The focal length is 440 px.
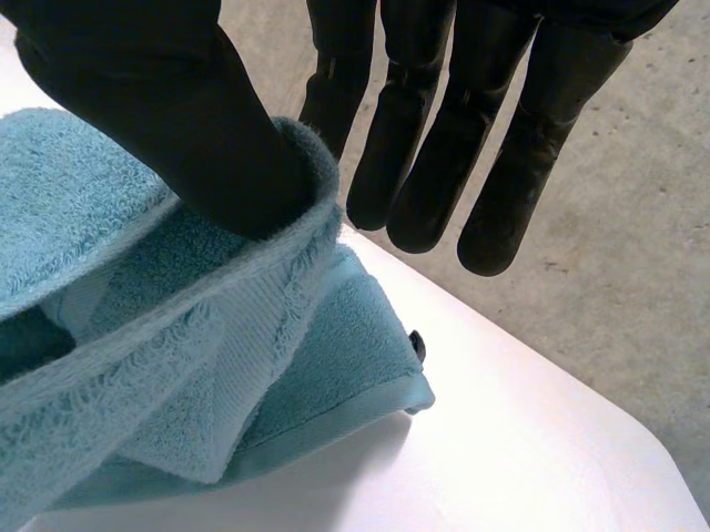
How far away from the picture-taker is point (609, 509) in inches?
14.50

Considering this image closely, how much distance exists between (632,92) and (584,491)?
416mm

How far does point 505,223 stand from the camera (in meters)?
0.118

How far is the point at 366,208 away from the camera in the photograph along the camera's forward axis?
0.474ft

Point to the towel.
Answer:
[168,367]

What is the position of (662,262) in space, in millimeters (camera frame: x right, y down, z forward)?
(368, 0, 511)

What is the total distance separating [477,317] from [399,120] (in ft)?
1.583

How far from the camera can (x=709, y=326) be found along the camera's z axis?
0.512 meters

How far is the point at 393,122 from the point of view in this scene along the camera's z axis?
5.56 inches

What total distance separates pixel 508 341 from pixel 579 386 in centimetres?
10.7

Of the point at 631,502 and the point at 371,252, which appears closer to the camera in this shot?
the point at 631,502

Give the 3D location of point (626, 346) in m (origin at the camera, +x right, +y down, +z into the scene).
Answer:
(0.348, 0.106, 0.548)

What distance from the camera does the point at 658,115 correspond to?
47.7 centimetres

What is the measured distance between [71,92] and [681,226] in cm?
60.2

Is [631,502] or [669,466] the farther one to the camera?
[669,466]

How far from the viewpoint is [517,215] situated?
118 millimetres

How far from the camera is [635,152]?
49.3 cm
